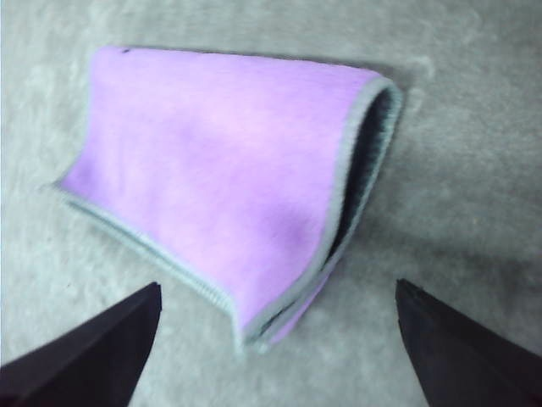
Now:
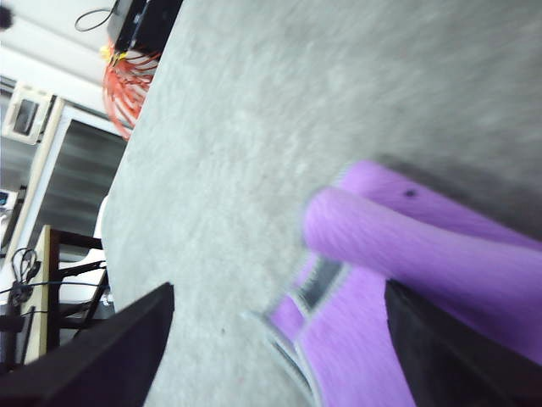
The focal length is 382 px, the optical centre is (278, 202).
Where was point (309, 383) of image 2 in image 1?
[101, 214]
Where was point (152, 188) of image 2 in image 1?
out of view
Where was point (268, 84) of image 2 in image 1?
[52, 36]
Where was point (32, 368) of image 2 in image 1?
on the gripper
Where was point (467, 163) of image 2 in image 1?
[164, 28]
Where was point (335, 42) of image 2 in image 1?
out of view
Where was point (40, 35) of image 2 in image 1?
out of view
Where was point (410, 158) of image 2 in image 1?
[139, 42]
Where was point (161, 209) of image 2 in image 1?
out of view
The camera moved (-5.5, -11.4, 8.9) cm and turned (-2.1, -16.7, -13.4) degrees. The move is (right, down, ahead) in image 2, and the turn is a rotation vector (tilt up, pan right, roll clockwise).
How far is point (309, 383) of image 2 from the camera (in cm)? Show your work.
Match in image 1: (101, 214)
Lens distortion: small
Without the rotation = (101, 214) rotated by (2.1, 16.7, 13.4) degrees = (226, 174)
Shift in y = 174 - 383 = -209 px
Pixels from centre = 174 - 202 = -28 px
Depth = (focal length * move down - pixels from centre * move ahead) / shift = (382 * (-11.4) - (-28) * 8.9) / (-209) = (-4354.8 - (-249.2)) / (-209) = -4105.6 / (-209) = 19.6 cm
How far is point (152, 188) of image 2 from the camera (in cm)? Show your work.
Match in image 1: out of view, so can't triangulate
Depth by eye ~ 50.9 cm
